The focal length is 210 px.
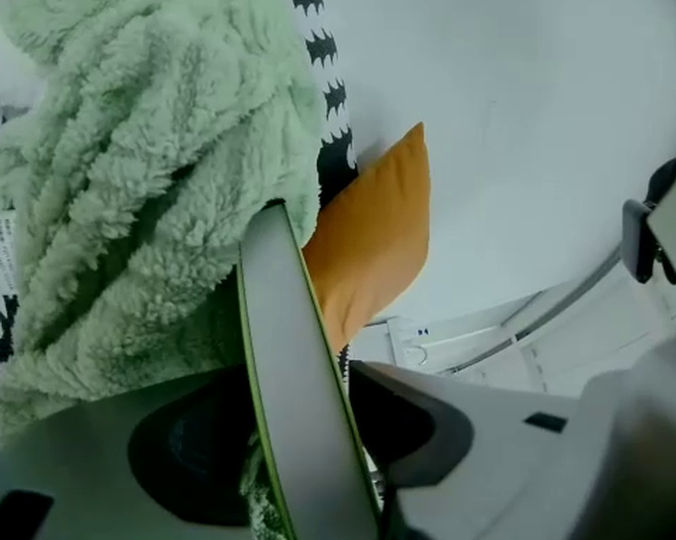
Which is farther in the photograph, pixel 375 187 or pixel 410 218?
pixel 410 218

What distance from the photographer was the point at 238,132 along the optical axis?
6.9cm

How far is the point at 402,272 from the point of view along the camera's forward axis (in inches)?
17.43

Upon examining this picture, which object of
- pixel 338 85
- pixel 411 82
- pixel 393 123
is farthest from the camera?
pixel 393 123

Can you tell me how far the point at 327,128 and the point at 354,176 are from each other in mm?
105

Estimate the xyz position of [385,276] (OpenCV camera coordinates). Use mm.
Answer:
(85, 12, 386)

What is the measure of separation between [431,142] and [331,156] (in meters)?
0.224

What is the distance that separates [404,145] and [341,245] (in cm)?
18.6

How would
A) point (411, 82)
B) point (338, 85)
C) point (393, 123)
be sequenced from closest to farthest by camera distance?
point (338, 85)
point (411, 82)
point (393, 123)

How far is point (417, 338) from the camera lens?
116.3 cm

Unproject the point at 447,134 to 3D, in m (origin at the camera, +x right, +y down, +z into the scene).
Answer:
(0.223, -0.259, 0.360)

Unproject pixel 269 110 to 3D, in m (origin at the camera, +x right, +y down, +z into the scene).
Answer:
(-0.028, -0.072, 0.077)

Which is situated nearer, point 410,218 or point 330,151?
point 330,151

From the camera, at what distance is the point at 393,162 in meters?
0.298

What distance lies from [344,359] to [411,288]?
0.416 meters

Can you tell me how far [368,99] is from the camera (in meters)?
0.292

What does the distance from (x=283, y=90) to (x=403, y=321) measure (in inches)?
47.32

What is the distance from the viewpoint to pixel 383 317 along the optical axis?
1071 millimetres

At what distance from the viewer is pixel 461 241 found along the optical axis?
2.128 feet

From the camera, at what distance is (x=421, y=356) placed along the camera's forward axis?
1482 mm

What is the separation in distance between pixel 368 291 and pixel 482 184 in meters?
0.410

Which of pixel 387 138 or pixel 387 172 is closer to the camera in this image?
pixel 387 172

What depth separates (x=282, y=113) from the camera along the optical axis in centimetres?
8.4
